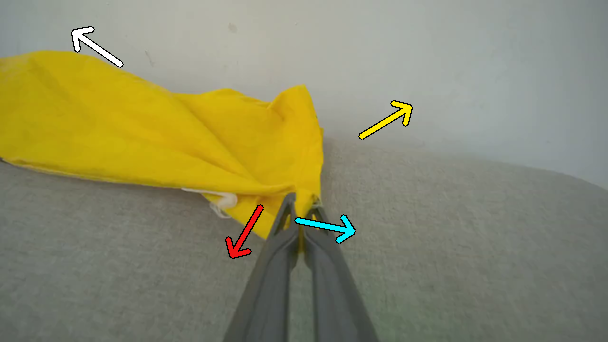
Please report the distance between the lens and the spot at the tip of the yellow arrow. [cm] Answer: 28.4 centimetres from the camera.
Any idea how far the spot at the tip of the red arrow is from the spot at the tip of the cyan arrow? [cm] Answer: Looks like 6.9 centimetres.
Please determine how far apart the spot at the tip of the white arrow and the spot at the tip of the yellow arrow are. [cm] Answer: About 43.0 centimetres, straight-line.
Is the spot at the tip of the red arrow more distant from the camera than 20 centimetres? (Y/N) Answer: N.
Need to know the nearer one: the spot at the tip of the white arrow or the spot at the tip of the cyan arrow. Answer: The spot at the tip of the cyan arrow is in front.
